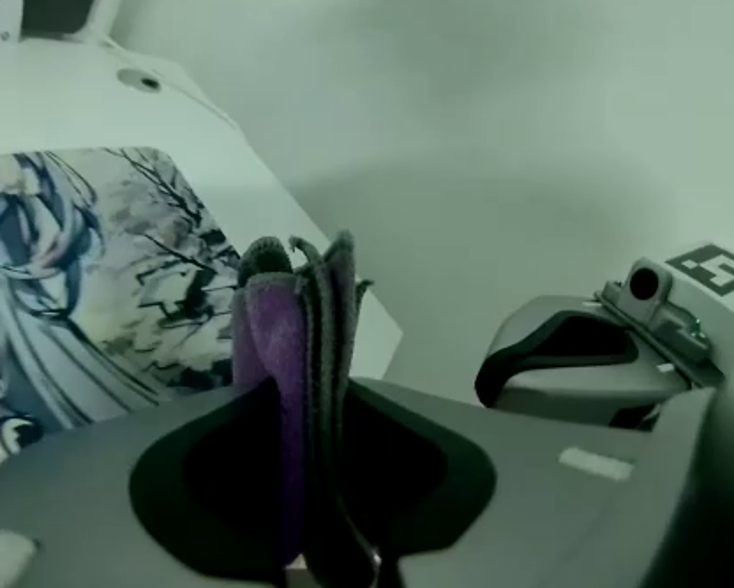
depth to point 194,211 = 18.9 centimetres
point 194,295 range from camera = 15.6 centimetres
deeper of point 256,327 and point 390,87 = point 390,87
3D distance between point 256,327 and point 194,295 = 9.9 centimetres
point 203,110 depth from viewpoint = 27.6 centimetres
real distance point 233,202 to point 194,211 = 5.1 centimetres
